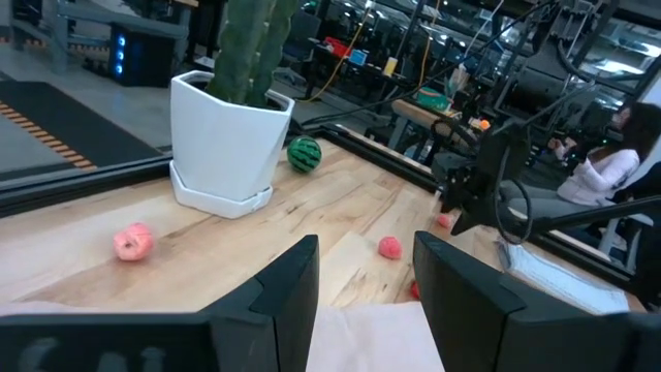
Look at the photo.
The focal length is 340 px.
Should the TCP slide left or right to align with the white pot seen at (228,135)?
left
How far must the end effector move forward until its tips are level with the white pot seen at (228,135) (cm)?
25.4
